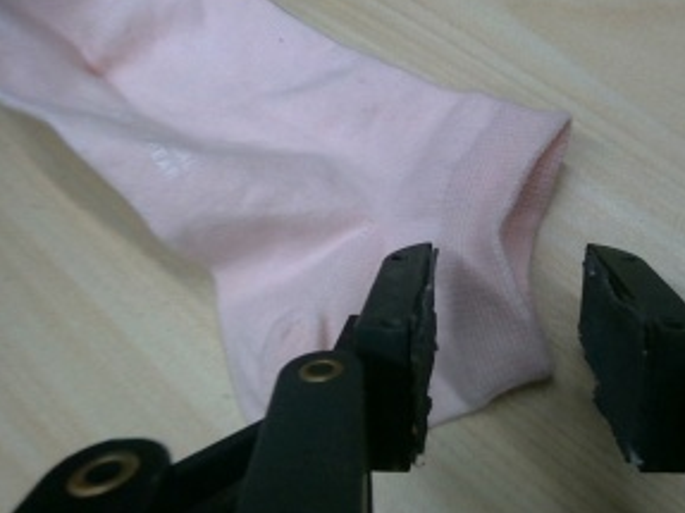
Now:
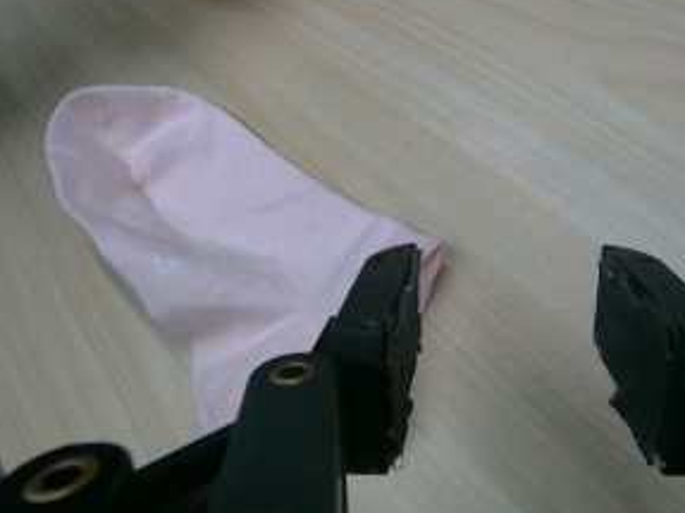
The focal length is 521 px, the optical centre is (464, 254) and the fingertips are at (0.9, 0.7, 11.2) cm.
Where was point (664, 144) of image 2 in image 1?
[590, 89]
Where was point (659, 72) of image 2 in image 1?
out of view
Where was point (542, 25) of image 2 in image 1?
out of view
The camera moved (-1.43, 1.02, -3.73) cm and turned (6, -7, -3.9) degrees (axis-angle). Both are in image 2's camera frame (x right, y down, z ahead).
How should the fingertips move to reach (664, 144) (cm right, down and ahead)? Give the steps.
Same point in image 1: (590, 89)
Lens distortion: small
Corrected for the turn = (590, 89) rotated by (-6, 7, 3.9) degrees = (665, 153)
Disparity in y = 153 − 144 = 9 px, too small to triangulate
Estimated depth ≈ 17.0 cm
Right of the camera = (x − centre x) × depth ÷ focal length = (664 − 464) × 17.0 ÷ 521 = 6.5 cm
Down from the camera = (y − centre y) × depth ÷ focal length = (144 − 254) × 17.0 ÷ 521 = -3.6 cm
From the fingertips = (right, down, depth) − fingertips = (6.5, -3.6, 17.0) − (0.9, 0.7, 11.2) = (5.6, -4.3, 5.8) cm
Between the fingers? no
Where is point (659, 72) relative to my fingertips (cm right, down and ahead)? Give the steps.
Same point in image 1: out of view, so can't triangulate
Estimated depth ≈ 18.2 cm
Right of the camera = (x − centre x) × depth ÷ focal length = (659 − 464) × 18.2 ÷ 521 = 6.8 cm
Down from the camera = (y − centre y) × depth ÷ focal length = (72 − 254) × 18.2 ÷ 521 = -6.4 cm
From the fingertips = (right, down, depth) − fingertips = (6.8, -6.4, 18.2) − (0.9, 0.7, 11.2) = (5.9, -7.1, 7.0) cm
Between the fingers? no
